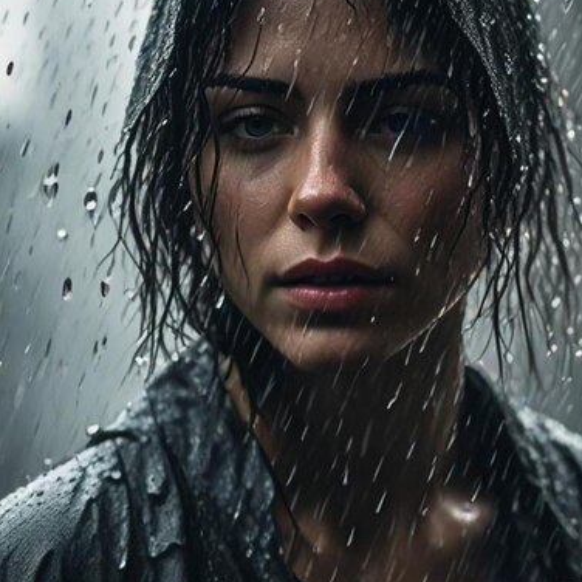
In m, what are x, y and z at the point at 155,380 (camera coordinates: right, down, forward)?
(-0.22, 0.15, 2.48)

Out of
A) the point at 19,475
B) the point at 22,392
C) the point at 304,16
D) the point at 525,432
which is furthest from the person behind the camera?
the point at 22,392

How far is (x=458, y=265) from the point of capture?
2.32 metres

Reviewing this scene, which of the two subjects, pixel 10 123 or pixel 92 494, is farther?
pixel 10 123

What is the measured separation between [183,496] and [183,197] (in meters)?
0.50

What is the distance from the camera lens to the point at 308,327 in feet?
7.08

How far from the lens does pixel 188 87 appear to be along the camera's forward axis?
2.33 m

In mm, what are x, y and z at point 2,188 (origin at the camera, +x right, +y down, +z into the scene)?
(-2619, -934, 13706)

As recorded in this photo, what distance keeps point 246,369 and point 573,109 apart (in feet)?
2.64

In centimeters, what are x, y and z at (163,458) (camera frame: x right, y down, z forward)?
(-20, 26, 235)

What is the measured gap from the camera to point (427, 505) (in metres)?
2.54

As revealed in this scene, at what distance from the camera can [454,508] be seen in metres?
2.59

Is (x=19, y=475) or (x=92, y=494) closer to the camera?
(x=92, y=494)

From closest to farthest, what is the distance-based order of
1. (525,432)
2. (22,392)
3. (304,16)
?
(304,16) → (525,432) → (22,392)

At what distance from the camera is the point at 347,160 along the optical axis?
2.15 meters

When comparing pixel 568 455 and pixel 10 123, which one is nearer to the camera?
pixel 568 455

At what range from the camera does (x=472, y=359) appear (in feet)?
9.08

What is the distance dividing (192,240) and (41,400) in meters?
11.8

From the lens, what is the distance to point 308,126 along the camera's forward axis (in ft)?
7.14

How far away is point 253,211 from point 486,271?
0.52 m

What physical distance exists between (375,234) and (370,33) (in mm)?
298

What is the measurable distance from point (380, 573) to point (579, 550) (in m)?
0.39

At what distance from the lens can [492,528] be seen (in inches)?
103
